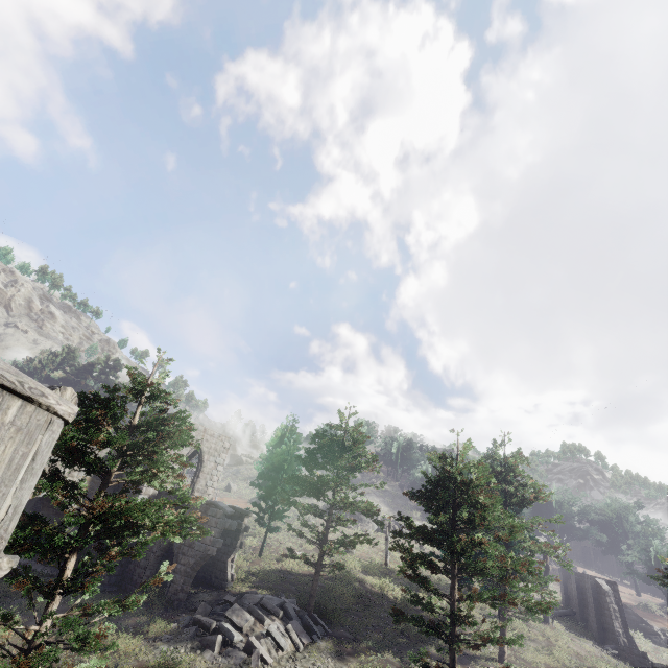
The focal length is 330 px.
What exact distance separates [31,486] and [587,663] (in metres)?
30.5

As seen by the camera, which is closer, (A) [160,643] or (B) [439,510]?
(B) [439,510]

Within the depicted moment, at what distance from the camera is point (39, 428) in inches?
250

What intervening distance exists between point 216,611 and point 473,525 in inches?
520

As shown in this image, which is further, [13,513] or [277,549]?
[277,549]

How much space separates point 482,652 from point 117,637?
18.6m

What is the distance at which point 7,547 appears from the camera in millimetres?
7422

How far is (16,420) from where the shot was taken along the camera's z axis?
6.09m

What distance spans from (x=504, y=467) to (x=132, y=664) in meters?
20.6

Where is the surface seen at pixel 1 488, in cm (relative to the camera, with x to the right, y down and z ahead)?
(-578, 270, 581)

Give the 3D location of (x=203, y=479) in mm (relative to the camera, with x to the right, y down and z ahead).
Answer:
(-9517, 10578, 24266)

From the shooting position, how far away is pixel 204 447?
80.3 feet

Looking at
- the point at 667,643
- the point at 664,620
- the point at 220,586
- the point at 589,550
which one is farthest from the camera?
the point at 589,550

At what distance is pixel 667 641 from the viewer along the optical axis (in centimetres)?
3069

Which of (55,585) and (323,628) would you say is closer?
(55,585)

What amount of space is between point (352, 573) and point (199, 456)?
15.3 metres

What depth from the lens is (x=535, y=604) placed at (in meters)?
11.4

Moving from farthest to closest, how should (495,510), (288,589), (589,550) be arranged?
(589,550) → (288,589) → (495,510)

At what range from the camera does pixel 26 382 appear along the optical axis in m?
6.25

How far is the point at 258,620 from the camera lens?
601 inches

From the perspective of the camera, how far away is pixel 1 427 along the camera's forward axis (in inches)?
233

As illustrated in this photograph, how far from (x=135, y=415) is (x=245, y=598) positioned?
42.9 feet

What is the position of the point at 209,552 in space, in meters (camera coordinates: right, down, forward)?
(-6.54, 11.46, 17.50)
